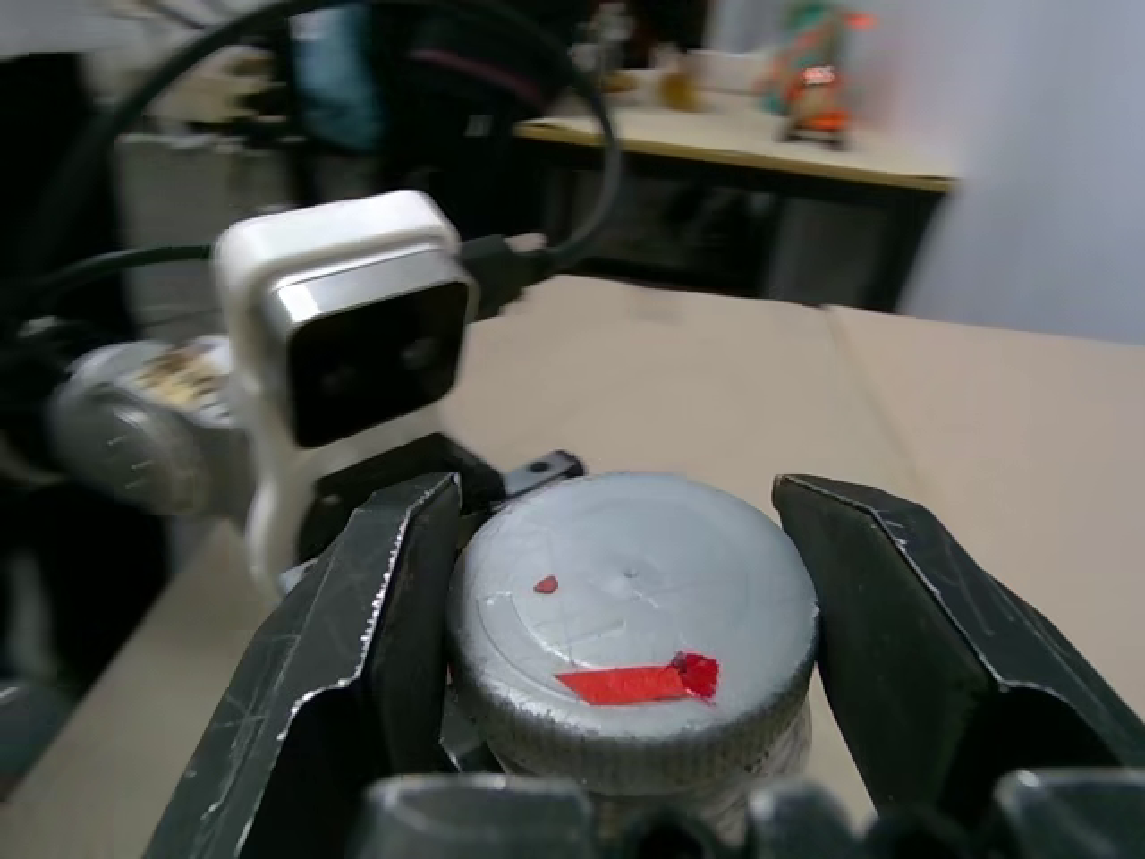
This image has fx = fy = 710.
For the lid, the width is 1.6in.
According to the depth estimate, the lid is 3.5in from the camera.
